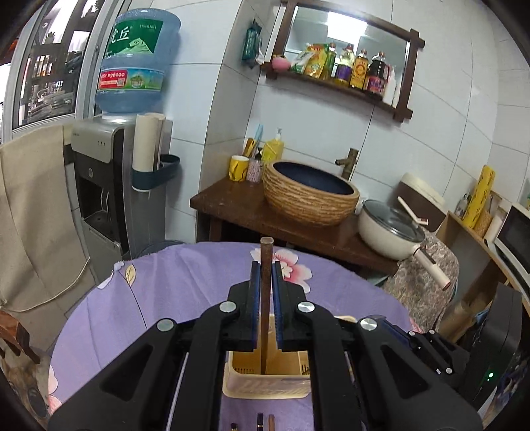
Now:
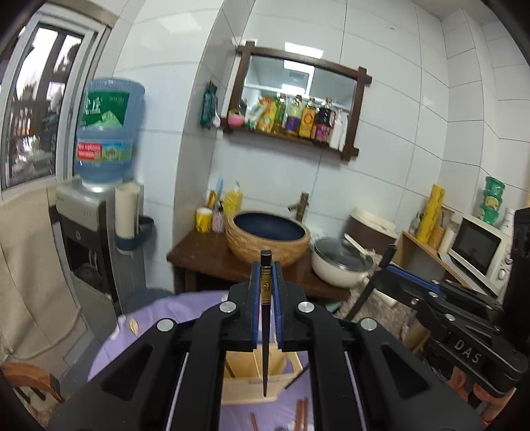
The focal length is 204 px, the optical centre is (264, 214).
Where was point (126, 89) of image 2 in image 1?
[159, 18]
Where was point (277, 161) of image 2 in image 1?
[324, 112]
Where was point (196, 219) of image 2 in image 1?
[229, 166]
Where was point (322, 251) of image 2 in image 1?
[373, 213]
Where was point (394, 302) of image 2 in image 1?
[445, 284]
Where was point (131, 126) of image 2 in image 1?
[162, 56]
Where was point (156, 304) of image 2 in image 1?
[166, 250]
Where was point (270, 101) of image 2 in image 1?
[318, 48]
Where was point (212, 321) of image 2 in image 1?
on the gripper
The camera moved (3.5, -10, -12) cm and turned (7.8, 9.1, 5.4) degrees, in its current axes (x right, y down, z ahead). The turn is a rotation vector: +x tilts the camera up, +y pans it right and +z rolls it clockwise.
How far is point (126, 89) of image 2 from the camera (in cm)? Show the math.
In image 1: (159, 18)
Lens distortion: too large to triangulate
Depth ~ 46.9 cm
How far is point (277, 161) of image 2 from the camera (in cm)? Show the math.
In image 1: (324, 112)
Lens distortion: too large to triangulate
Depth ~ 108.3 cm
